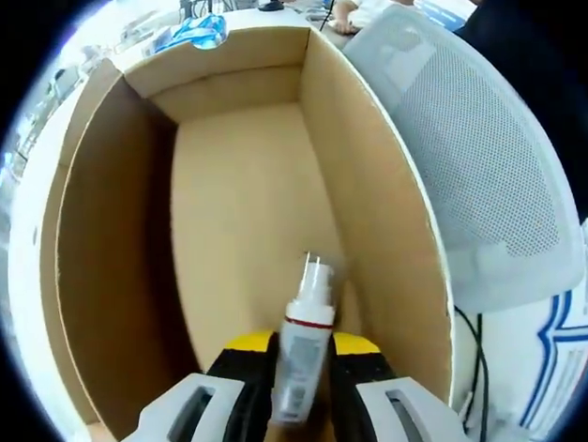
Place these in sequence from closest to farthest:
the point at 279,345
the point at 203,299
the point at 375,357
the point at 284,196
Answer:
1. the point at 375,357
2. the point at 279,345
3. the point at 203,299
4. the point at 284,196

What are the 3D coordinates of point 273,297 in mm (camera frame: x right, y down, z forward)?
(-14, 52, 128)

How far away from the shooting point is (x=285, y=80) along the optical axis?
5.98 inches

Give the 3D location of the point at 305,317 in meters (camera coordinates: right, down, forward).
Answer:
(0.006, 0.050, 0.095)

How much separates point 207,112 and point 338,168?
0.142 m

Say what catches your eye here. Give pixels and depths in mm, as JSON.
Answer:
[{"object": "open shoe box", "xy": [245, 230], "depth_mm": 140}, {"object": "small spray bottle", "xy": [302, 357], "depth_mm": 88}]

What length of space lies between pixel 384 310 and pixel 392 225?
0.047 m

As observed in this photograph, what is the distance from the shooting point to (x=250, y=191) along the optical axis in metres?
0.150

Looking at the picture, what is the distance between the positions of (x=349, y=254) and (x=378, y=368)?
0.263 ft

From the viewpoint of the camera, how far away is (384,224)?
0.085 meters

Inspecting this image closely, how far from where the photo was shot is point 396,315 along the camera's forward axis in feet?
0.263

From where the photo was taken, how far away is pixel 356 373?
58mm

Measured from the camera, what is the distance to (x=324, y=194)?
15.6 centimetres

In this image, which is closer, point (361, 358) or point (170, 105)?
point (361, 358)

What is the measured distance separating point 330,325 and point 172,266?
11.8cm

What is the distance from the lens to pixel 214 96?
148mm

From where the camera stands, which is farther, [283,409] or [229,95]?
[229,95]

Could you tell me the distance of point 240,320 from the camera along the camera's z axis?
121mm
